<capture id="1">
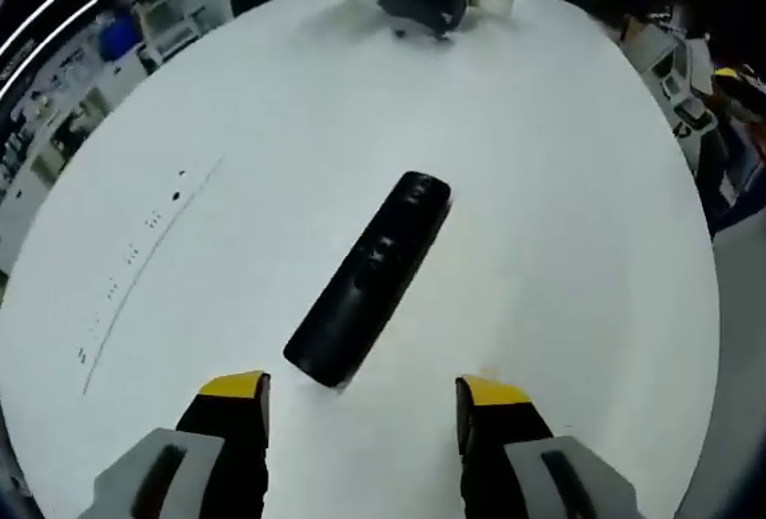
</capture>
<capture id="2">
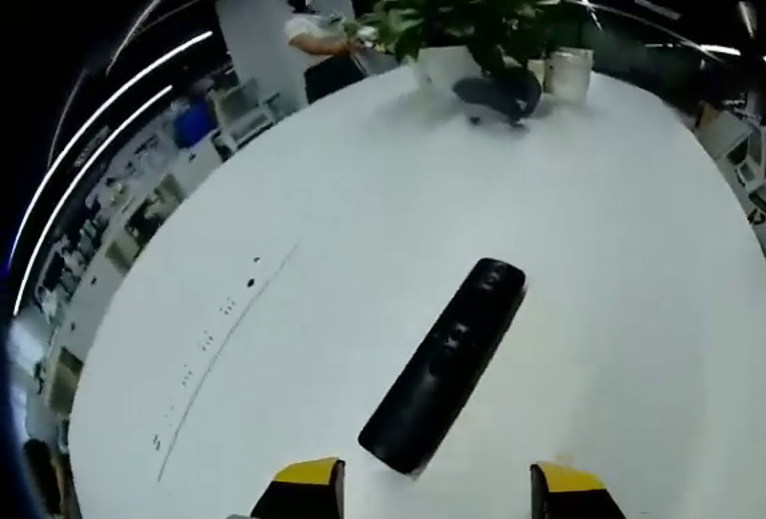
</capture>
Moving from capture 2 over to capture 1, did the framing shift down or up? down
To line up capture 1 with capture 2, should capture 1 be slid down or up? down
